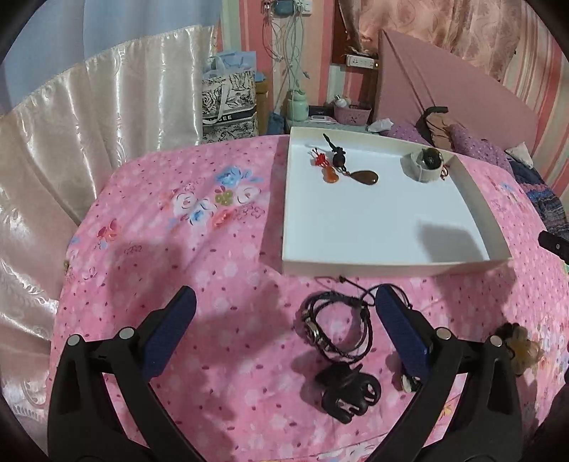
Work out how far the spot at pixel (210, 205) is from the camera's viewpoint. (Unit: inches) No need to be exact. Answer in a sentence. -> I'd say 10 in.
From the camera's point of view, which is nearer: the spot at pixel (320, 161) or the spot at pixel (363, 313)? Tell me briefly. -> The spot at pixel (363, 313), I think.
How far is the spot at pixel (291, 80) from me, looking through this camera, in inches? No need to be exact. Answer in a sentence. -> The camera is 37 in from the spot at pixel (291, 80).
